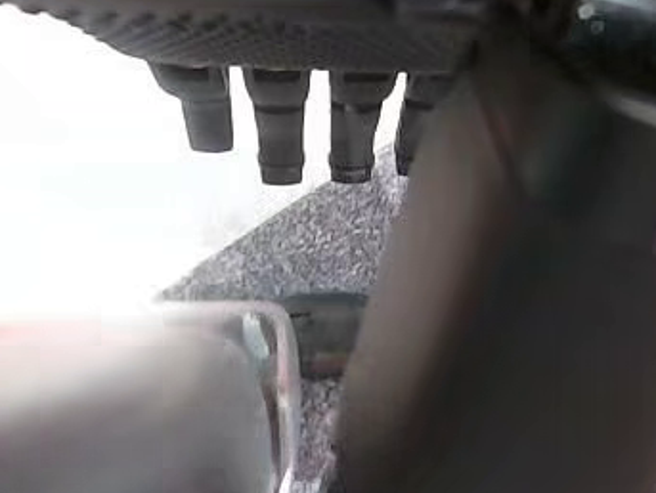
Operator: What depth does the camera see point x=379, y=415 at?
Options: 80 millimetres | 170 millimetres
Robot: 80 millimetres
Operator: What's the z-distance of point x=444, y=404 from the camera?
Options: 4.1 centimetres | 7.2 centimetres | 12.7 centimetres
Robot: 7.2 centimetres
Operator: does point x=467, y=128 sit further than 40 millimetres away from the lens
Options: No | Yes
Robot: Yes
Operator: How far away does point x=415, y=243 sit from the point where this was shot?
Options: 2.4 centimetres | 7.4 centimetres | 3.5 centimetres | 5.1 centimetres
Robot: 7.4 centimetres
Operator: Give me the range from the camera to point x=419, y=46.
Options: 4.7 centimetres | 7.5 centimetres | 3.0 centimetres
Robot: 7.5 centimetres
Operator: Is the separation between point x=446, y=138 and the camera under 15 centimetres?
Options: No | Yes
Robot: Yes
